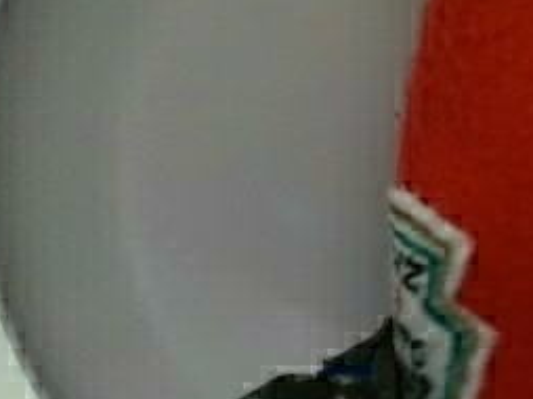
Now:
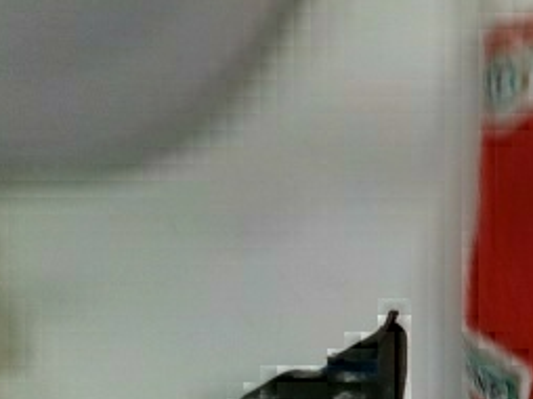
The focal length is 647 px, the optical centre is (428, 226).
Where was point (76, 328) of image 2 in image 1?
out of view
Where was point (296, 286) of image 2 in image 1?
out of view
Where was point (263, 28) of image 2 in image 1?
out of view
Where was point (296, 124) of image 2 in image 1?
out of view
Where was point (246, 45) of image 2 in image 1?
out of view
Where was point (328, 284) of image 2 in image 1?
out of view
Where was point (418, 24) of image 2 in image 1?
out of view
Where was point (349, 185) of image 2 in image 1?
out of view
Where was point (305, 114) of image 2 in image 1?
out of view
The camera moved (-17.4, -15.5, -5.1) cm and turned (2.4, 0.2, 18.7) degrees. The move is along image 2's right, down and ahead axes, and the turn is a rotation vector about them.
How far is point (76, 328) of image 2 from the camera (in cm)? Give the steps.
Match in image 1: out of view, so can't triangulate
Estimated depth ≈ 24.5 cm
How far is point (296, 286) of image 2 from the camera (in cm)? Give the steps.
Match in image 1: out of view, so can't triangulate
Estimated depth ≈ 24.5 cm
